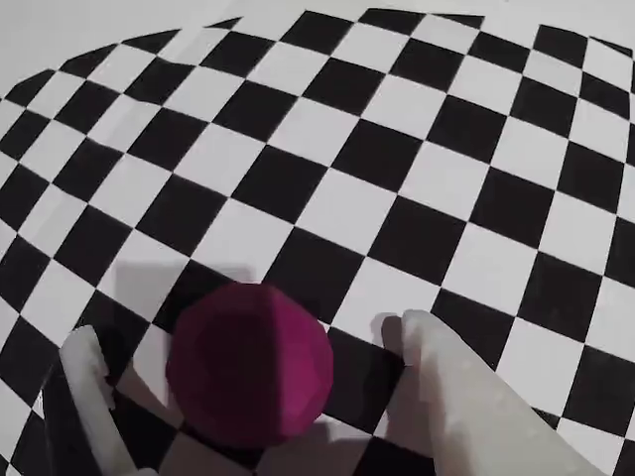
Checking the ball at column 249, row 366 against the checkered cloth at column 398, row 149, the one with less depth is the ball.
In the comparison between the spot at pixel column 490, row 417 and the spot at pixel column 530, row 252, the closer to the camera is the spot at pixel column 490, row 417.
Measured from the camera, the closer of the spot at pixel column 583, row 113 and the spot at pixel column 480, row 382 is the spot at pixel column 480, row 382.
